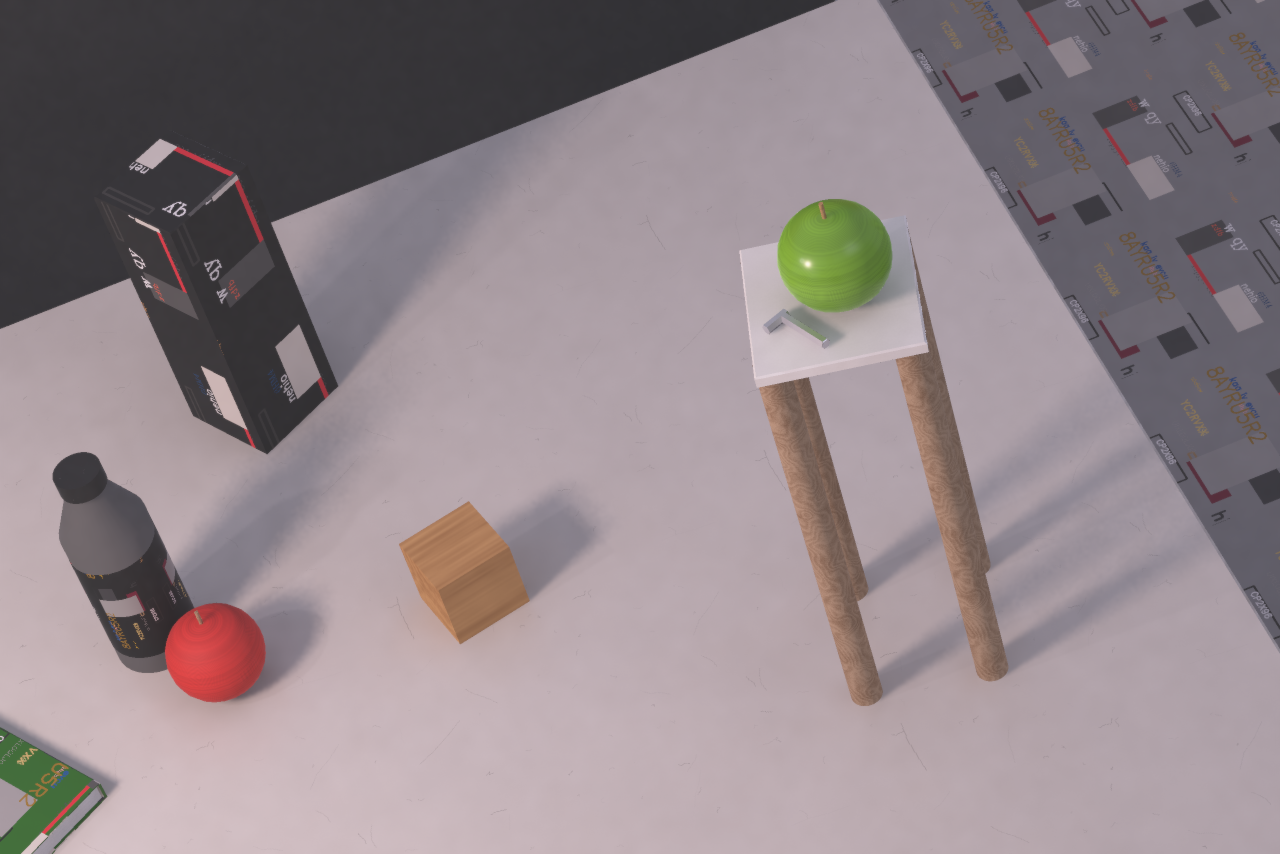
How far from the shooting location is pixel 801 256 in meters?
1.959

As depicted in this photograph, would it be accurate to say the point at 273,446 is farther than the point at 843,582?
Yes

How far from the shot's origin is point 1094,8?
3.673m

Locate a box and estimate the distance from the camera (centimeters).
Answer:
(217, 290), 233.7 centimeters

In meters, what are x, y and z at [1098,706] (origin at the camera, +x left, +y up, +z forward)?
(-0.261, -0.159, 2.129)

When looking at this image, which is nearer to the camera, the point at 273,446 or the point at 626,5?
the point at 273,446

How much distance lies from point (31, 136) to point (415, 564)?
625 mm

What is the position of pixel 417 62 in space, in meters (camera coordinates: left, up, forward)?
(0.165, 0.271, 2.781)

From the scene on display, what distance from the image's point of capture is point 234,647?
2.252m

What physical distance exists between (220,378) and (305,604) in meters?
0.166

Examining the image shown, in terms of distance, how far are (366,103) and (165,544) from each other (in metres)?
0.518

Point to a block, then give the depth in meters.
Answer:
(464, 572), 2.245 meters

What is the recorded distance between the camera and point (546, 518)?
7.650ft

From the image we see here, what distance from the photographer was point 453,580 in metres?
2.243

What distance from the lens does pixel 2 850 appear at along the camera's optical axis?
7.304 feet

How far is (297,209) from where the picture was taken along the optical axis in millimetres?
2836

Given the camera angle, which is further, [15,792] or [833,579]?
[15,792]

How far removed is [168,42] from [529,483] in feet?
1.770

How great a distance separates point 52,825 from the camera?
2.231m
